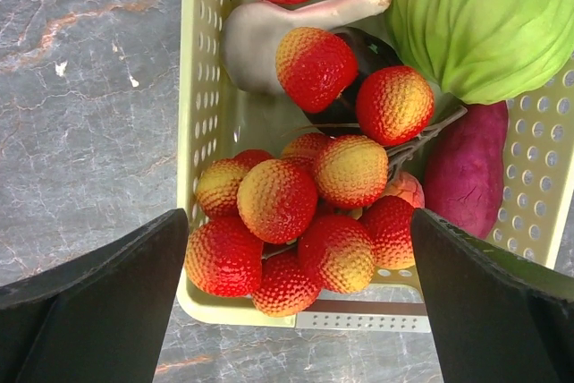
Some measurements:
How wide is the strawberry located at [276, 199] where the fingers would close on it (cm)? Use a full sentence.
The strawberry located at [276, 199] measures 3.6 cm across.

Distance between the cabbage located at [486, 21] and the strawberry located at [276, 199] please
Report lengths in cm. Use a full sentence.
Taking depth into account, the cabbage located at [486, 21] and the strawberry located at [276, 199] are 12.2 cm apart.

